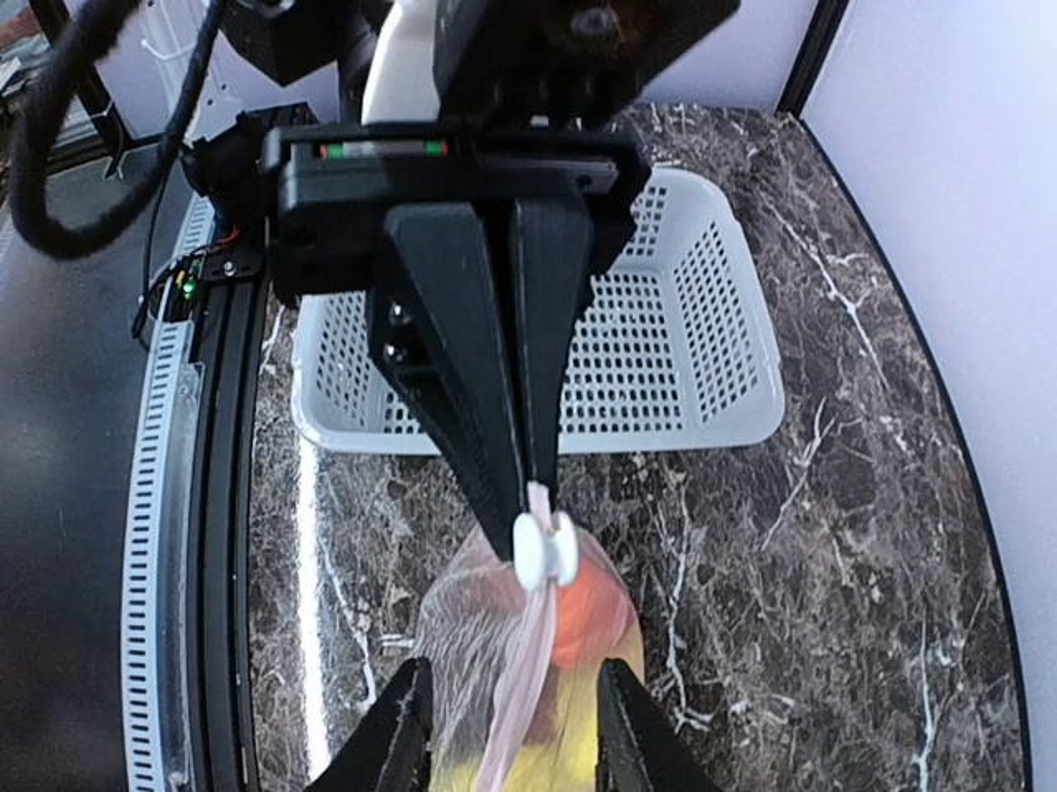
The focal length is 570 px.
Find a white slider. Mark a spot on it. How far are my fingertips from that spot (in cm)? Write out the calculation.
Where the fingertips would meet: pixel (514, 683), depth ≈ 9.4 cm
White slider: pixel (545, 556), depth ≈ 11.2 cm
Ahead = object depth - fingertip depth = 11.2 - 9.4 = 1.8 cm
Right of the fingertips ≈ 0.6 cm
Down from the fingertips ≈ -1.9 cm
Straight-line distance = √(ahead² + right² + down²) = √(1.8² + 0.6² + (-1.9)²) = 2.7 cm
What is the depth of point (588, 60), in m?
0.08
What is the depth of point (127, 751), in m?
0.33
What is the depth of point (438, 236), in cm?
11.5
